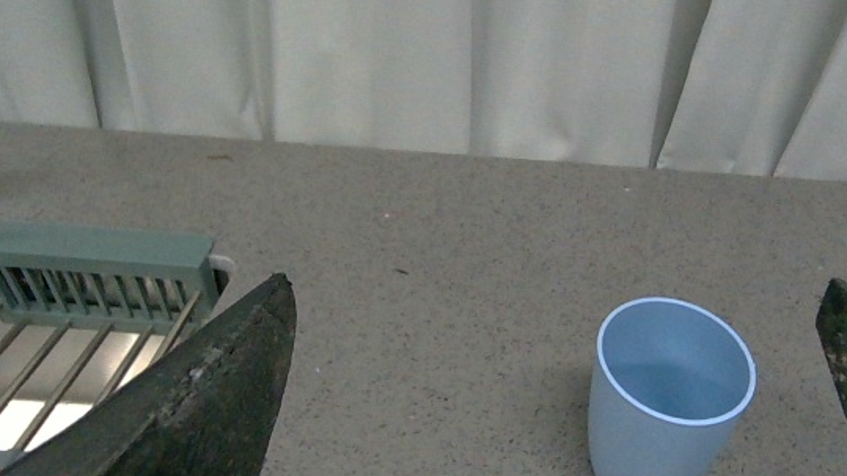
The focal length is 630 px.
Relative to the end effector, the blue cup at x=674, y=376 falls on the right.
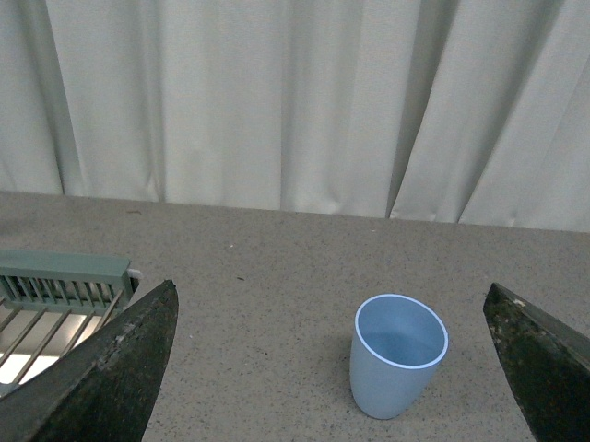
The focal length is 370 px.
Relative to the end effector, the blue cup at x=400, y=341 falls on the right.
